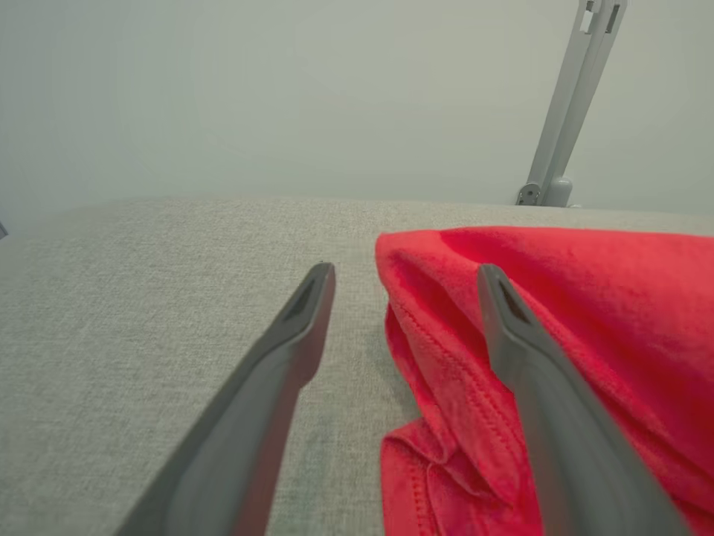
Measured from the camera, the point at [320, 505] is 132 mm away.
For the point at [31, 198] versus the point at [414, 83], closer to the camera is the point at [414, 83].
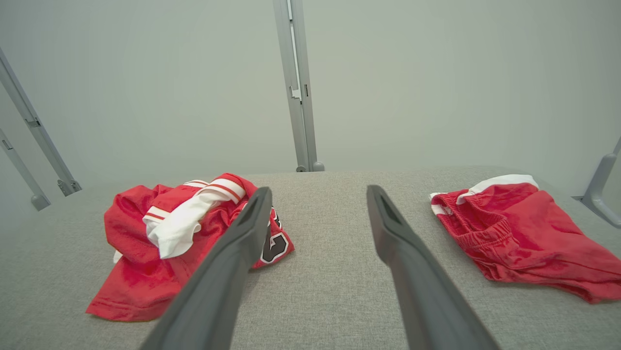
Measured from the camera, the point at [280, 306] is 240 mm away.
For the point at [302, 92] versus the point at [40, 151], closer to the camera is the point at [302, 92].
